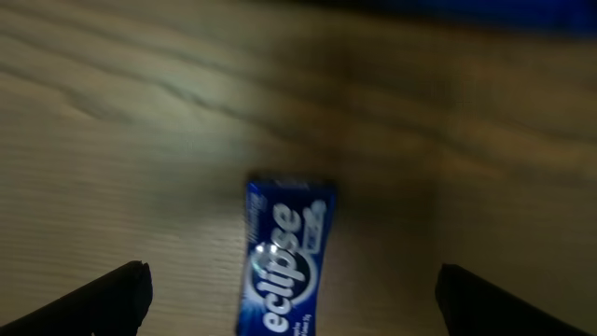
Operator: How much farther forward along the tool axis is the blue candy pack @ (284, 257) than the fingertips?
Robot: 2.0 cm more.
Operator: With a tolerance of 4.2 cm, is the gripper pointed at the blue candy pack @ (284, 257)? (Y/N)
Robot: Y
